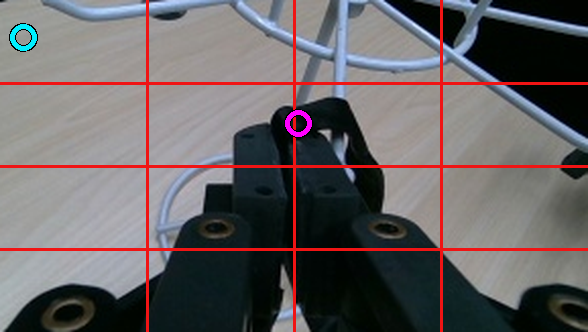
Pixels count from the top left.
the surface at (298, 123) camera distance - 12 centimetres
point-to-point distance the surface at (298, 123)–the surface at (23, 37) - 38 centimetres
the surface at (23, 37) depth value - 38 centimetres
